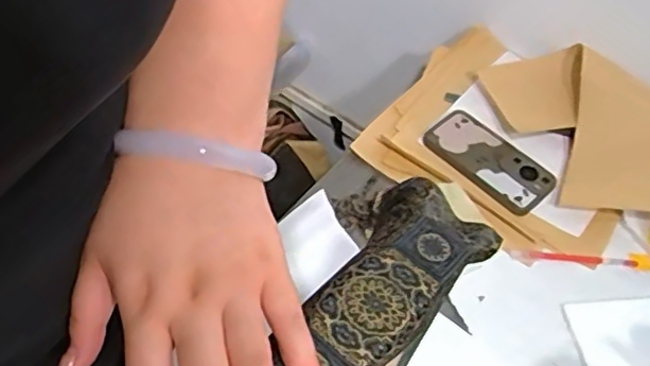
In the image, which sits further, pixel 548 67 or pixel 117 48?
pixel 548 67

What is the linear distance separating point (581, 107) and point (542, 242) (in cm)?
18.1

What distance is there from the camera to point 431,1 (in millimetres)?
788

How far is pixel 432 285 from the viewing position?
0.323 metres

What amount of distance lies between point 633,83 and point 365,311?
0.614m

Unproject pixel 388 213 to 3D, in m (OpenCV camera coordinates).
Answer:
(0.037, 0.019, 0.378)

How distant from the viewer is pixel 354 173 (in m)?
0.836

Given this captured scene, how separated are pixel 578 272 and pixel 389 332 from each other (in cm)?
50.6

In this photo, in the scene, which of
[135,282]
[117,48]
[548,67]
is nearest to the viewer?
[117,48]

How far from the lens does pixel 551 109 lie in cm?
82.6

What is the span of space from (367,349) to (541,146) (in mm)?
583

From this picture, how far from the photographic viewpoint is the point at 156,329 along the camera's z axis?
0.891 feet

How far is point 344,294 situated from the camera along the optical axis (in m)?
0.317

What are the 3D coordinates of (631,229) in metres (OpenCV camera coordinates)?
(0.349, 0.055, 0.765)

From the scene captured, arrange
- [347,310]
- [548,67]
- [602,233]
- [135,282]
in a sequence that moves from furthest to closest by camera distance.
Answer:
1. [548,67]
2. [602,233]
3. [347,310]
4. [135,282]

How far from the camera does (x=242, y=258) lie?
11.34 inches

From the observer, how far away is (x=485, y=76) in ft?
2.843

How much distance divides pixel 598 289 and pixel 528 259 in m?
0.078

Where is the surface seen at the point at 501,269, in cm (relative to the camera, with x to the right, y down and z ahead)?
(19.7, 10.0, 73.5)

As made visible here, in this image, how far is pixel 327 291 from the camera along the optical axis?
32.1cm

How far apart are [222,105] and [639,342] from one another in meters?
0.587

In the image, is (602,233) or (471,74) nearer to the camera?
(602,233)

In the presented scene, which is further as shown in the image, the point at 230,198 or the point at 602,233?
the point at 602,233
